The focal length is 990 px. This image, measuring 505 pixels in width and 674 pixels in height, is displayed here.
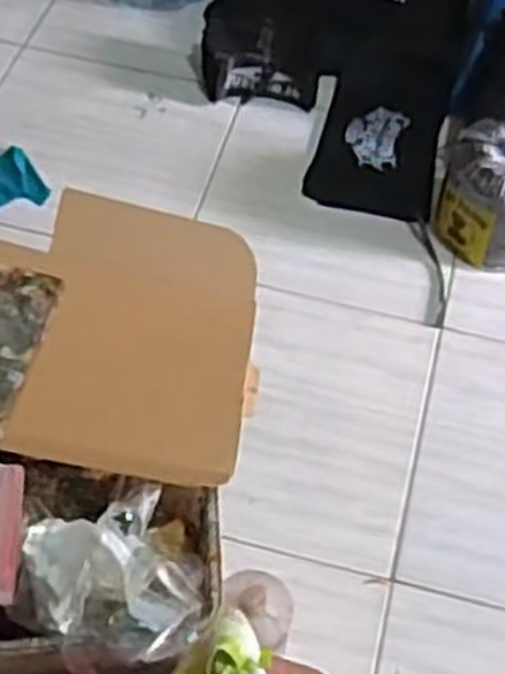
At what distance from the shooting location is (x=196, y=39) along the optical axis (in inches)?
67.02

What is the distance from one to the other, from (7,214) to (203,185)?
0.297 m

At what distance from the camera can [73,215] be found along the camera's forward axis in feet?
3.781

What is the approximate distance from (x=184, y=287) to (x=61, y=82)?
69.3 centimetres

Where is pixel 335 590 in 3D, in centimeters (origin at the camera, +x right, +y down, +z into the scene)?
(9.8, 30.1, 117.2)

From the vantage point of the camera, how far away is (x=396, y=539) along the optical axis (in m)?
1.209

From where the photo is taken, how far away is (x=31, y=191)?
150.4cm

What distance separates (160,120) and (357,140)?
320mm

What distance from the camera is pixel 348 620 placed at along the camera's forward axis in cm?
115.3

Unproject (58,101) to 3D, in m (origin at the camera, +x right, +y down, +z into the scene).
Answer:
(-0.319, -0.388, 1.649)

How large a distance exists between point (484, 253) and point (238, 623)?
1.097 metres

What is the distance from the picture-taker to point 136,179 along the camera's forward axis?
153.6cm

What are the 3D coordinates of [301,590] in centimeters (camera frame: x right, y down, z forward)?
(5.8, 30.0, 116.7)

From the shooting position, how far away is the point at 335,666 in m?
1.108

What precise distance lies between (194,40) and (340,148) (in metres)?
0.339

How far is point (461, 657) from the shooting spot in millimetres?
1129

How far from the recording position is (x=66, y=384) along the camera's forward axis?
1057mm
